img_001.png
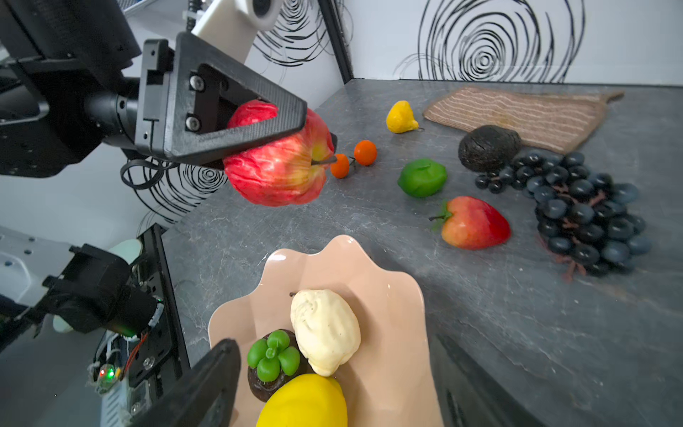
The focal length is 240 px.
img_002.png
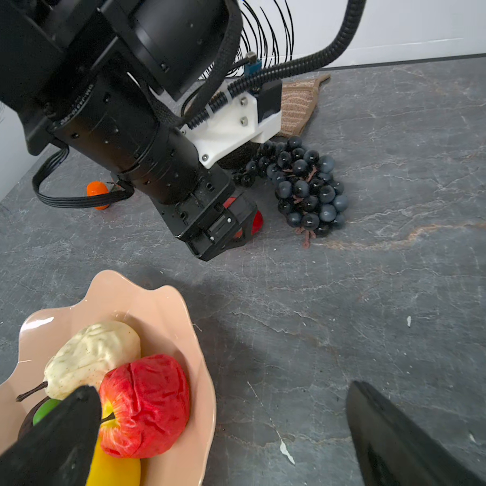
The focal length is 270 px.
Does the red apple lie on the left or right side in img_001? right
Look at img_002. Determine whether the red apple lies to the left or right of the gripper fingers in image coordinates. left
